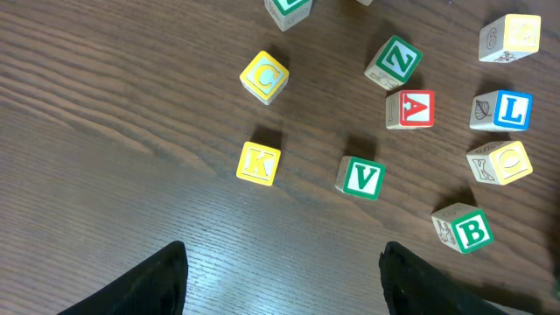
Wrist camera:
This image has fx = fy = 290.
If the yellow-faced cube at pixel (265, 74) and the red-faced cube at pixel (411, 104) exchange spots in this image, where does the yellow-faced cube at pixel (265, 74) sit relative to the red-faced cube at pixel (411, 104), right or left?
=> Right.
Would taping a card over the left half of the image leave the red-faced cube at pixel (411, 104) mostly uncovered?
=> Yes.
